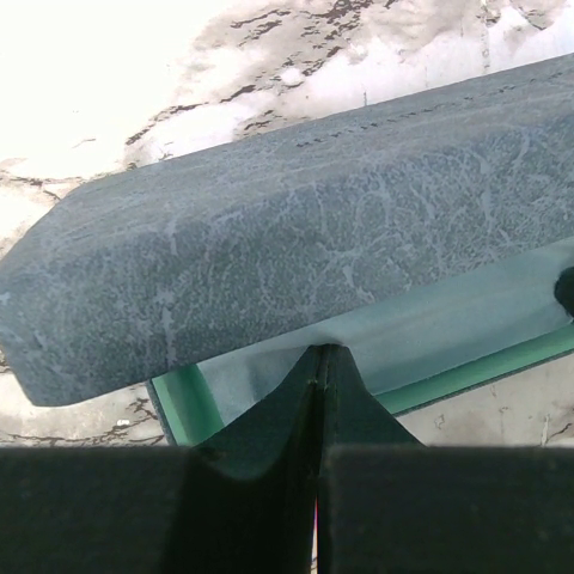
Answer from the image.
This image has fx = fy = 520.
Input: How far should I advance the hand so its fingertips are level with the pale blue cloth at 459,317, in cm?
Output: 1.5
Input: Give the straight-line distance between the half-open grey case at 376,203 and the tool tip. In cm, please.
Output: 9.0
Input: left or right to line up w/ the pale blue cloth at 459,317?
Output: right
